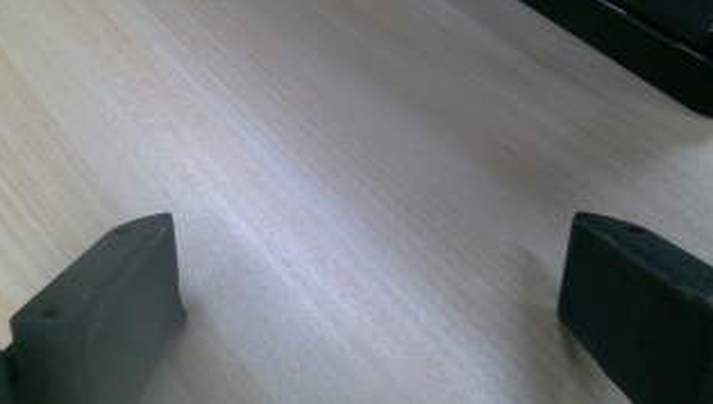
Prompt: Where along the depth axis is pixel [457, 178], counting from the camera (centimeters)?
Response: 12.0

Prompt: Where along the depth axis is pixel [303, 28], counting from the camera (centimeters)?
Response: 14.3

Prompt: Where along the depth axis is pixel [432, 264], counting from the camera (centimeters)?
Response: 10.8

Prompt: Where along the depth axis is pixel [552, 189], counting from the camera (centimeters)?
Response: 11.9

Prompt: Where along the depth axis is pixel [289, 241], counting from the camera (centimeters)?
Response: 11.0

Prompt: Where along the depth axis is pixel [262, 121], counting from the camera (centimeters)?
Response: 12.6

